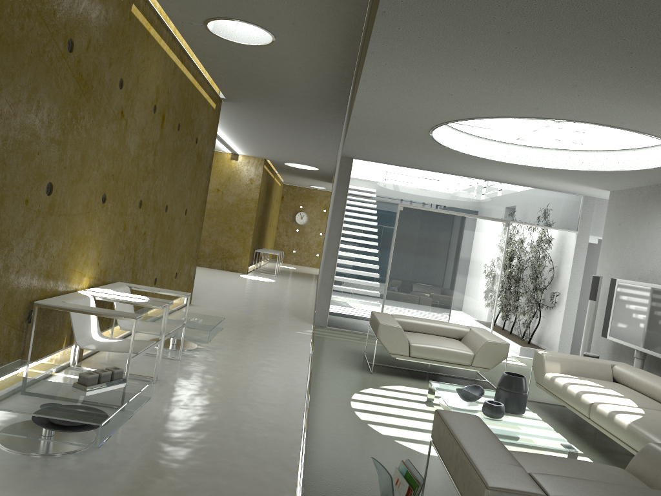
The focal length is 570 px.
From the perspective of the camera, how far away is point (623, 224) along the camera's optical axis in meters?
7.75

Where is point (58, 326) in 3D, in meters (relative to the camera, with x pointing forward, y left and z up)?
(4.46, 2.12, -0.61)

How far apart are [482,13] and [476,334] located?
452 cm

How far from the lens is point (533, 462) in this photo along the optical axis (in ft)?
9.87

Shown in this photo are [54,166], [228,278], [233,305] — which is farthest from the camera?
[228,278]

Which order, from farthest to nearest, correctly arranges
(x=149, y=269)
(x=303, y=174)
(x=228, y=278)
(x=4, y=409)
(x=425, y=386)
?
(x=303, y=174) > (x=228, y=278) > (x=149, y=269) > (x=425, y=386) > (x=4, y=409)

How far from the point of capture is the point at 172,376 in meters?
5.01

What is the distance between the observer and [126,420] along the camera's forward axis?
3.34 meters

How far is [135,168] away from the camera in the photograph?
18.5 feet

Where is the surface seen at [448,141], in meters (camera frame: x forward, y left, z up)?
(6.79, -1.40, 1.26)

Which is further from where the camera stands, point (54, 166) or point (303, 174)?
point (303, 174)

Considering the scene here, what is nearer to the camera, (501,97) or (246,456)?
(246,456)

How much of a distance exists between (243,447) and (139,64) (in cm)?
360

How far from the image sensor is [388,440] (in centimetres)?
425

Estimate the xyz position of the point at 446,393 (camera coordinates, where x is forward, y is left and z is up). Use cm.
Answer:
(513, -104, -131)

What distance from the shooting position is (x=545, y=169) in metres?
7.31

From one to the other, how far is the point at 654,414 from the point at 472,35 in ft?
11.0

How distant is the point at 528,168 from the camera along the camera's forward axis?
7457mm

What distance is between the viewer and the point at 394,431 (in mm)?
4476

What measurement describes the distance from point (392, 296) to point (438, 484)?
216 inches

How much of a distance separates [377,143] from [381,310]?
286 centimetres

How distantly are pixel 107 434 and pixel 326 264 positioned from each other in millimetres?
6149

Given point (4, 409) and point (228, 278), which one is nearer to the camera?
point (4, 409)
